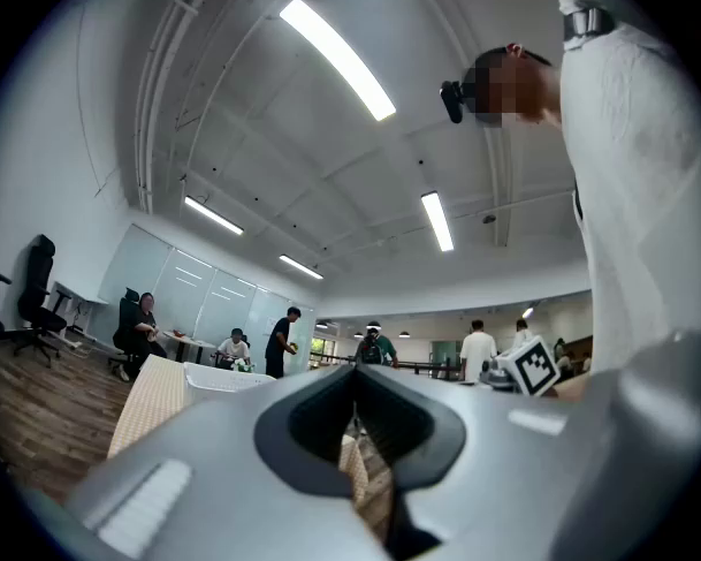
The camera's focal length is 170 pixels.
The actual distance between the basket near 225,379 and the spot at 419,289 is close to 4.03 meters.
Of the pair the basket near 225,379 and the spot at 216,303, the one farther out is the spot at 216,303.
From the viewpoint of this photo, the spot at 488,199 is 2.38 meters away.
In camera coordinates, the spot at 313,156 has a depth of 2.34 meters.
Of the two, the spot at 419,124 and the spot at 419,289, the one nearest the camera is the spot at 419,124.
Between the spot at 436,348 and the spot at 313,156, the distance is 6.76 meters.
